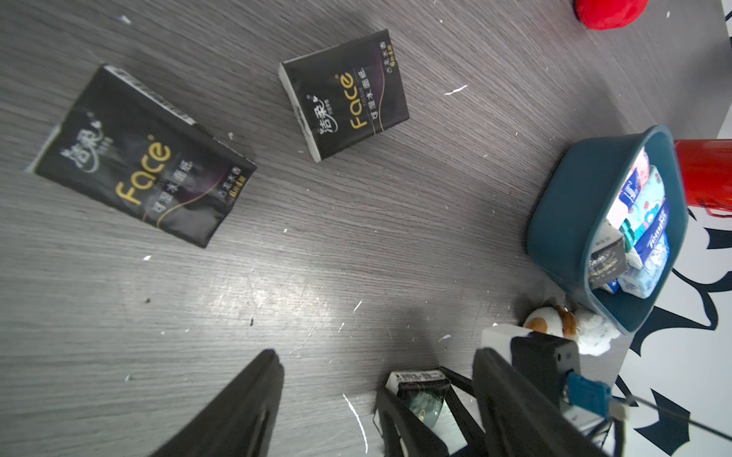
Query: If the camera's near clipping plane were pushed steadily outward, which of the black Face pack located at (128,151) or the red plush apple would get clipped first?
Result: The black Face pack.
Query: Which of right or left would make the claim 'the black Face pack isn't on the gripper's ___' the truth, judging by the camera view?
Result: Right.
Query: If this image were mirrored left-to-right, would the red plush apple then be to the left or right of the black Face pack?
Result: Left.
Query: If depth is the z coordinate along the optical axis, pointing away from the lens, is the depth of the red plush apple lower than that of the black Face pack?
Result: No.
Query: Going to the red plush apple and then back again, does the gripper move rightward first, in the camera's view?
Result: Yes.
